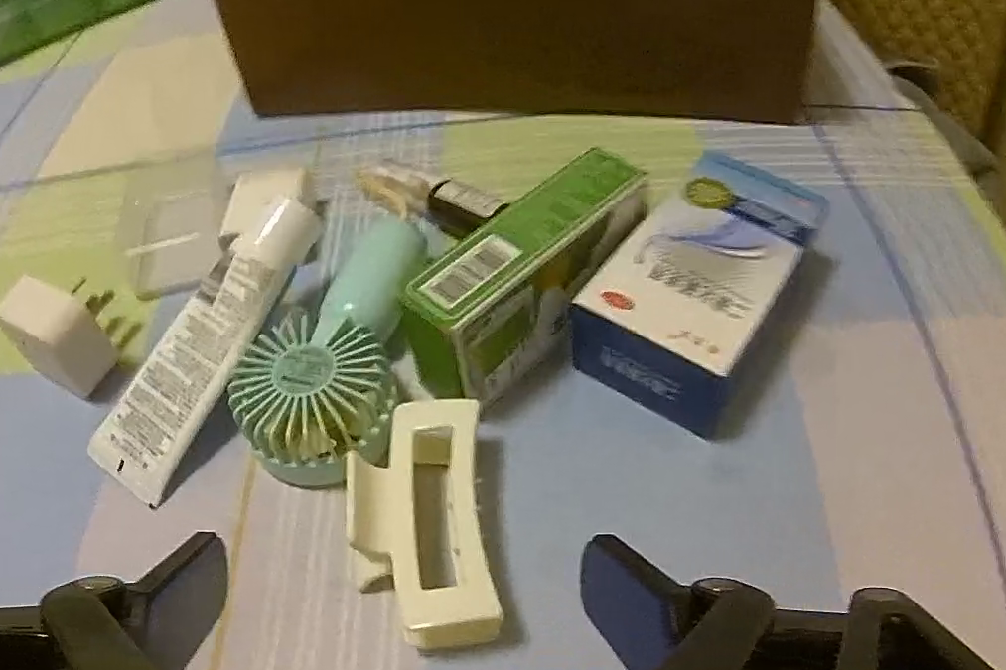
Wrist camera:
| the tube @ (143, 442) long side | 14 cm |
| distance from camera to the tube @ (143, 442) | 30 cm |
